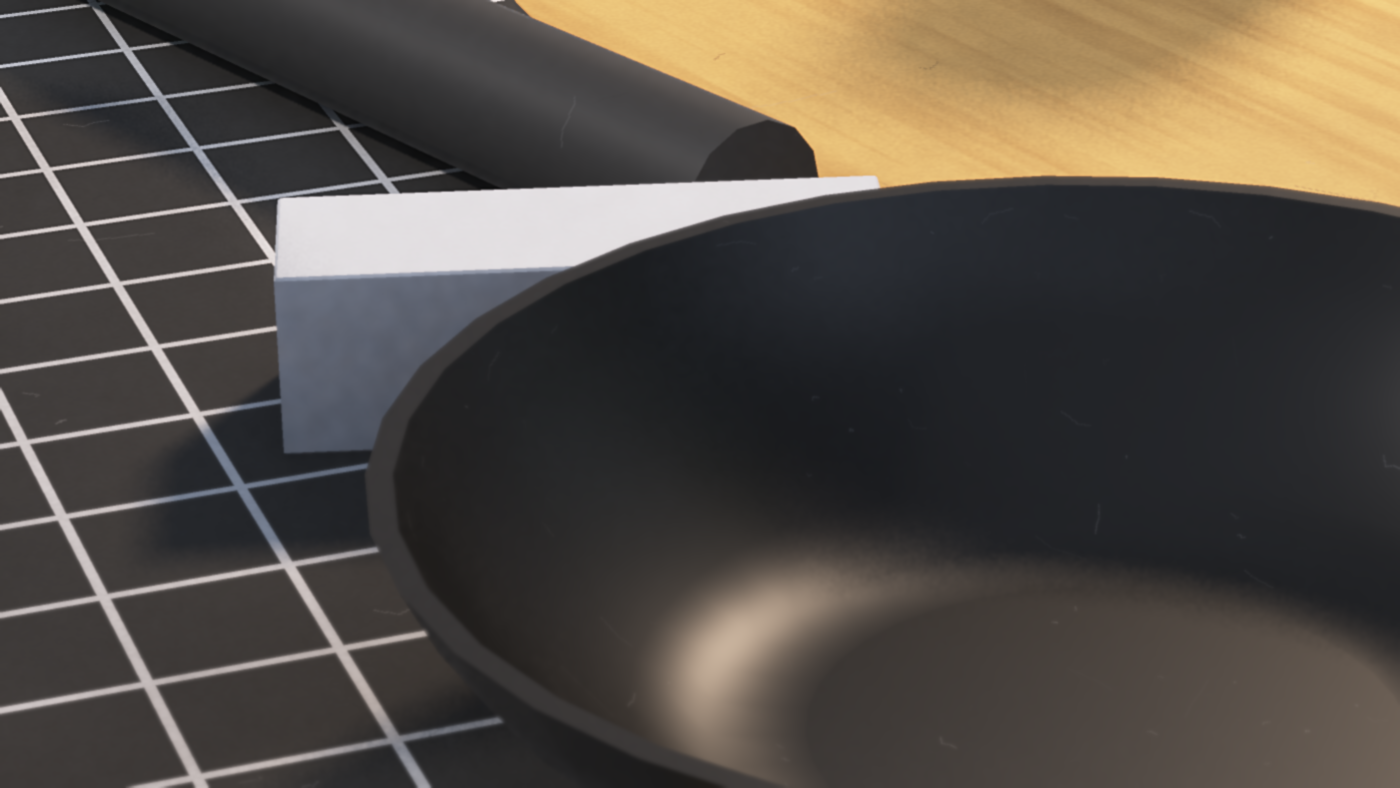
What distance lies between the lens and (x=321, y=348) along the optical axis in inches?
21.32

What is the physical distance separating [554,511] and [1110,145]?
18.4 cm

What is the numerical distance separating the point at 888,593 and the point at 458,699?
0.175 ft

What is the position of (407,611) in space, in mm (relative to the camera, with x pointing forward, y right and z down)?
(509, -35, 26)

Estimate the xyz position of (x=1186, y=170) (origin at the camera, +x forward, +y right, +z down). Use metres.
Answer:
(0.636, 0.073, -0.034)

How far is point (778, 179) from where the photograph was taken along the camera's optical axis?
56.5cm

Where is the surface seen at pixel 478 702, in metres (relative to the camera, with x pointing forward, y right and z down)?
(0.488, -0.026, 0.036)

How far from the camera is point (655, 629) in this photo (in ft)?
1.59

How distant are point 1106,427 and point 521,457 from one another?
0.08m

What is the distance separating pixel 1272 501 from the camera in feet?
1.68

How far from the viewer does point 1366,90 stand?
0.67 m

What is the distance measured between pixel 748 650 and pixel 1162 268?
0.08m

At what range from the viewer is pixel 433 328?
1.777 ft

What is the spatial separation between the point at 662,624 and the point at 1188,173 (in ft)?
0.58

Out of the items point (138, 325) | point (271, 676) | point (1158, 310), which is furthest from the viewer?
point (138, 325)

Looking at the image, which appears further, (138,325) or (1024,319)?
(138,325)

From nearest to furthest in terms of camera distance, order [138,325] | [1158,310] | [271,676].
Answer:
[271,676] → [1158,310] → [138,325]

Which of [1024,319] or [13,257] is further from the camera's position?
[13,257]

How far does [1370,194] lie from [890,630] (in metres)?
0.16

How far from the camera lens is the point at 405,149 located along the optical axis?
0.64 meters

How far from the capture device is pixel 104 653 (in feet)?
1.64

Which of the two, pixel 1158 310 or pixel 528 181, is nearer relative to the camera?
pixel 1158 310

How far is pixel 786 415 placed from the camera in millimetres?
516
